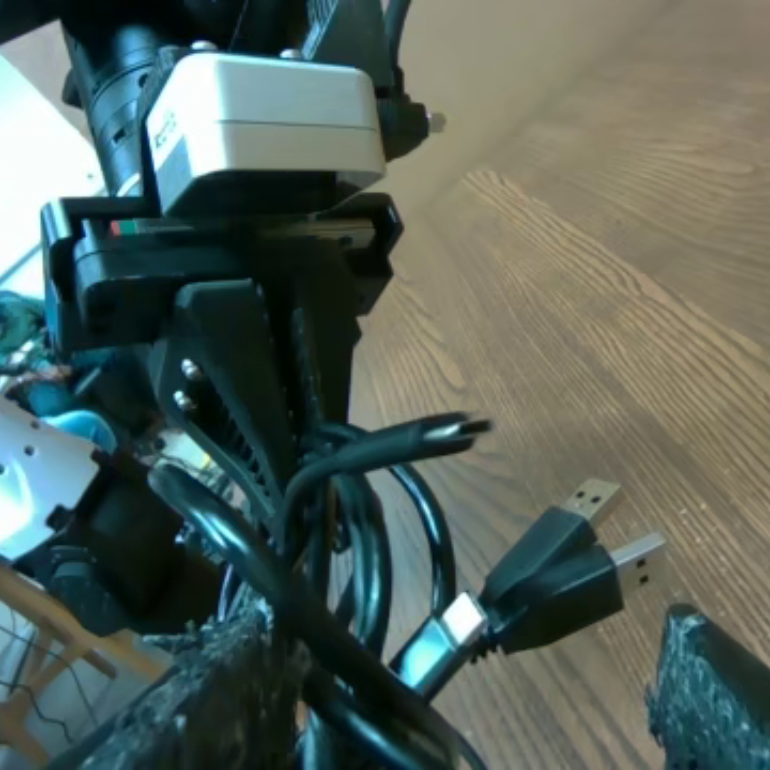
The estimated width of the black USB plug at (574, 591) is 0.6 inches.
